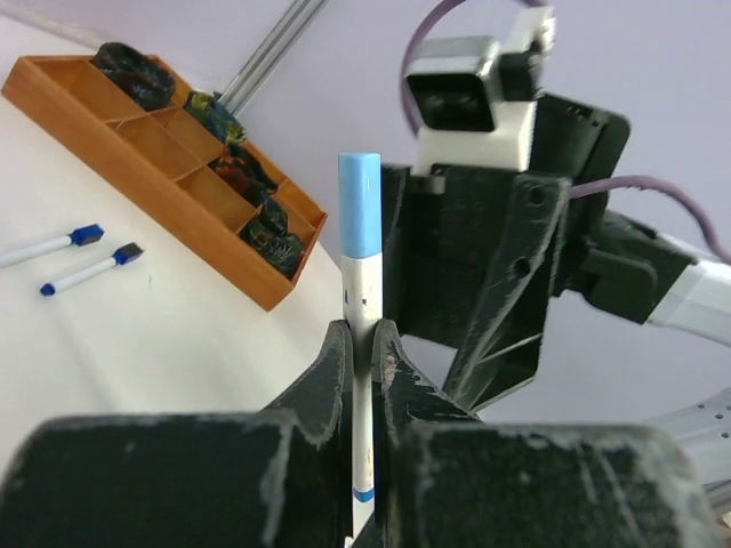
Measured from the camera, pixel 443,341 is 0.251 meters away.
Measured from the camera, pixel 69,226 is 0.392 meters away.
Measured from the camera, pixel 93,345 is 0.338 meters away.
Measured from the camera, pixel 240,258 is 0.499 meters away.
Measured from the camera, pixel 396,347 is 0.117 meters away.
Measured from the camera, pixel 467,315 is 0.240 meters away.
